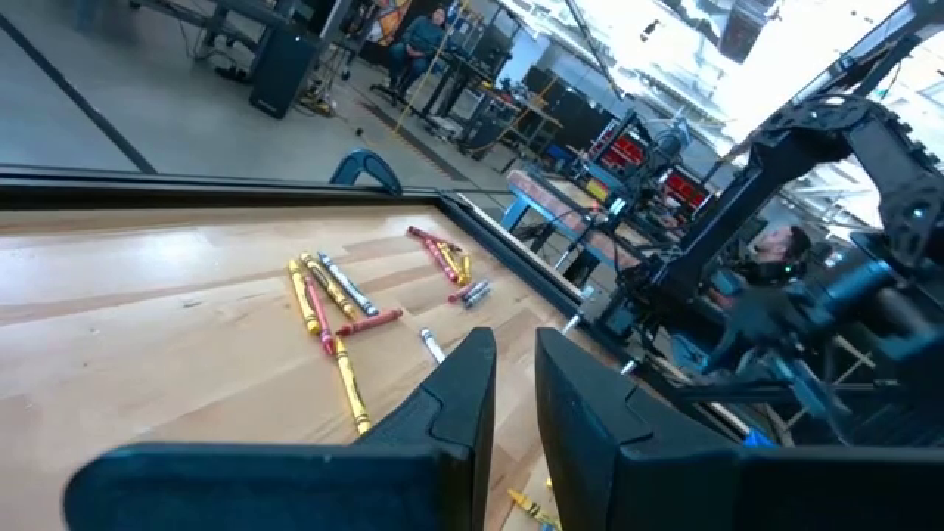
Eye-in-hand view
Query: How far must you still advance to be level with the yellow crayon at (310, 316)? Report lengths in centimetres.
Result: Approximately 25.0 centimetres.
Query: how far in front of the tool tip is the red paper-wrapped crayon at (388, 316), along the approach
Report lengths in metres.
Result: About 0.310 metres.
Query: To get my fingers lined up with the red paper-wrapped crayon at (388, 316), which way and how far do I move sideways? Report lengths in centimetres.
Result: 9.3 centimetres to the left, more or less.
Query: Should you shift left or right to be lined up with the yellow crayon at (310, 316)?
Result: For the yellow crayon at (310, 316), it's left.
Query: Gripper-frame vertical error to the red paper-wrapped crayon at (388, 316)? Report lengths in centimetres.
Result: The gripper should go 13.9 centimetres down.
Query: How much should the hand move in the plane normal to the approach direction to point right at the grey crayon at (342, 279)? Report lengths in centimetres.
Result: Shift 13.6 centimetres to the left and 10.7 centimetres down.
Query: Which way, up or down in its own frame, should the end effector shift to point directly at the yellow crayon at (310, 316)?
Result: Go down.
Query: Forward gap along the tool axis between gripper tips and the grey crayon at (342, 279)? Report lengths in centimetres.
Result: 32.3 centimetres from the fingertips.
